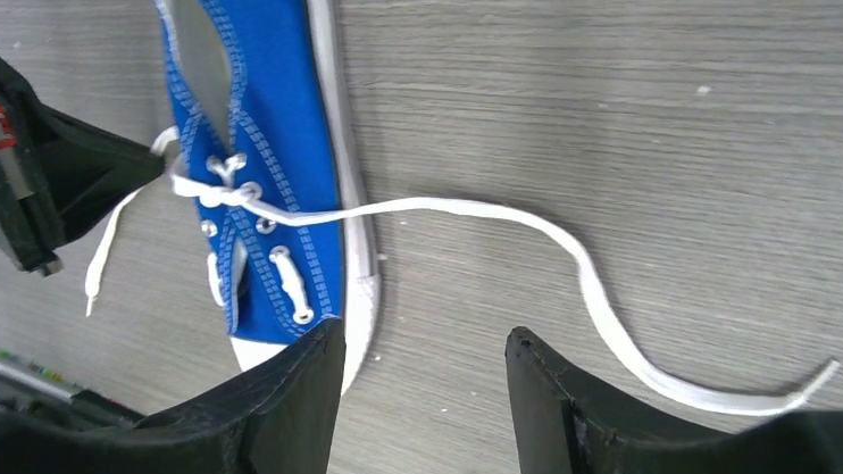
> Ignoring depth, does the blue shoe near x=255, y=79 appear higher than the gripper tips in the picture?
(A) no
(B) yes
B
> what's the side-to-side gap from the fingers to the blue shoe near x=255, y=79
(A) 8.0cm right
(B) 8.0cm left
B
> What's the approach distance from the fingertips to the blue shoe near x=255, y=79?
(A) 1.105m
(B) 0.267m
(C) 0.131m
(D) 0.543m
C
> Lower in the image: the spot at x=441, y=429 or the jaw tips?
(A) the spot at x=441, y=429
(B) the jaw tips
A
